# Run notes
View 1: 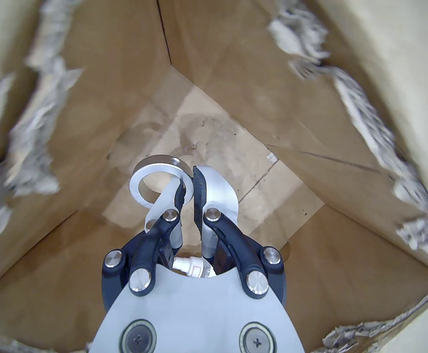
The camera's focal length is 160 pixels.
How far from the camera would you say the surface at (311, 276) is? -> 199 millimeters.
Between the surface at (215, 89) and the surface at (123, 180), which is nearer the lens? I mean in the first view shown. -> The surface at (215, 89).
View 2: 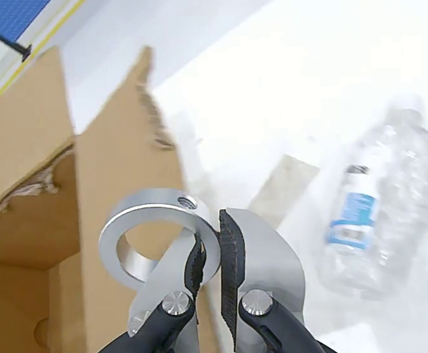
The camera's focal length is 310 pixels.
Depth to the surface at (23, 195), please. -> 341 millimeters.
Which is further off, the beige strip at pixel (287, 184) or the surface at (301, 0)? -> The surface at (301, 0).
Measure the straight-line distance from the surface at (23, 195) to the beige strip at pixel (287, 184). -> 284 millimeters.
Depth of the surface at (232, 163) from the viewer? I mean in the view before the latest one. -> 215 millimeters.
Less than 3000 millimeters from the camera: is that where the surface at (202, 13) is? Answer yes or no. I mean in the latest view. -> Yes.
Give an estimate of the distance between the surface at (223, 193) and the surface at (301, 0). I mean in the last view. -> 286 millimeters.
